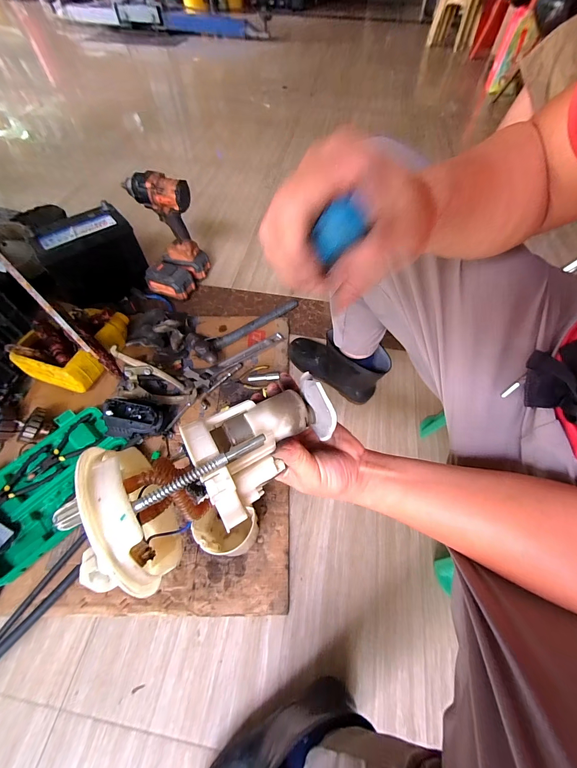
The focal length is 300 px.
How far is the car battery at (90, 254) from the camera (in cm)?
86.1
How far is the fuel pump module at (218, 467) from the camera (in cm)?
25.8
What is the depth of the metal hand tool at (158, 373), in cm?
70.6
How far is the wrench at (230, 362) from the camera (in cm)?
80.3
